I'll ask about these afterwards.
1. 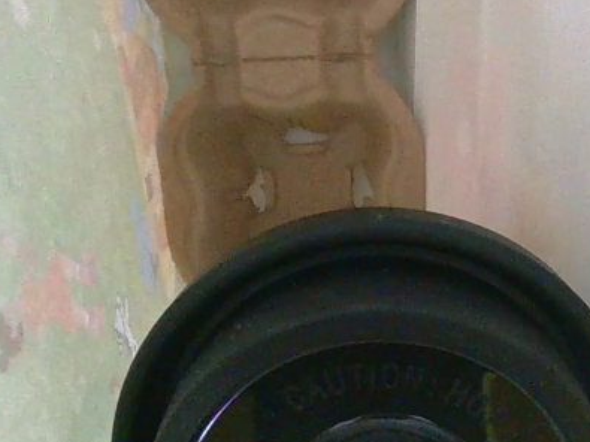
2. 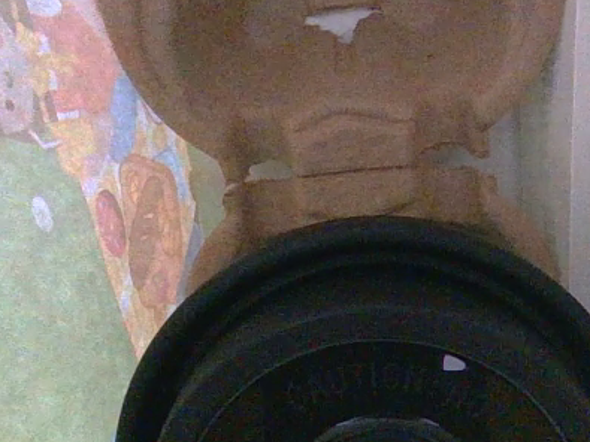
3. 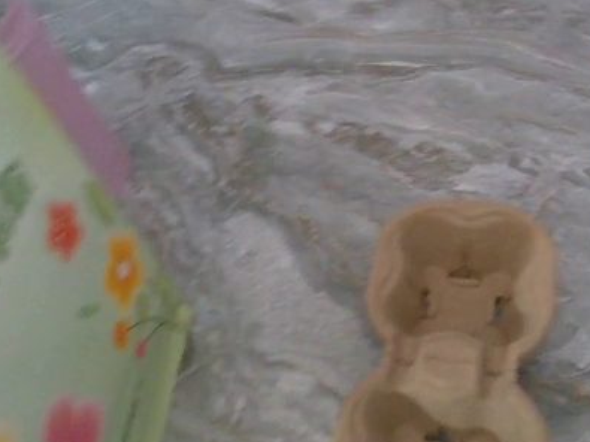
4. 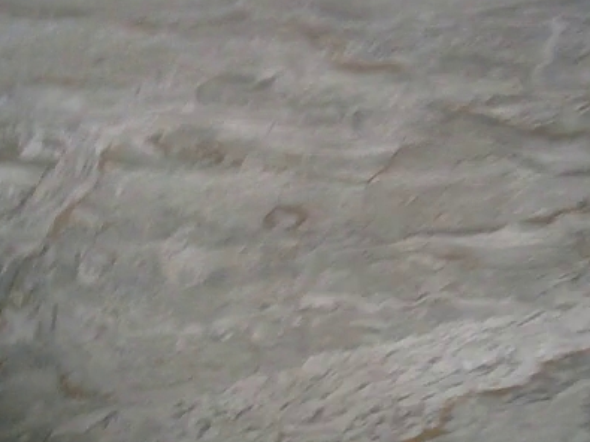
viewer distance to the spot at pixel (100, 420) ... 157 millimetres
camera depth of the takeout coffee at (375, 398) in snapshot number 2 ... 76 millimetres
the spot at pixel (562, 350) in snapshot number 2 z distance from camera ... 84 millimetres
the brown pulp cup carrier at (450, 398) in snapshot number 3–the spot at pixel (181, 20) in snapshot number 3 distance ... 502 millimetres
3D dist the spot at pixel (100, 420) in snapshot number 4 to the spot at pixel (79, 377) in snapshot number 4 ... 16 millimetres
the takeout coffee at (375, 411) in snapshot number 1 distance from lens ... 76 millimetres
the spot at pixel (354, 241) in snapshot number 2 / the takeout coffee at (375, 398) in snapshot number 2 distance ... 23 millimetres
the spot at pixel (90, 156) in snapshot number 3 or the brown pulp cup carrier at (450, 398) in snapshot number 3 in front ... the brown pulp cup carrier at (450, 398) in snapshot number 3
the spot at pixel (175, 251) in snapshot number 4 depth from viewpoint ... 194 millimetres
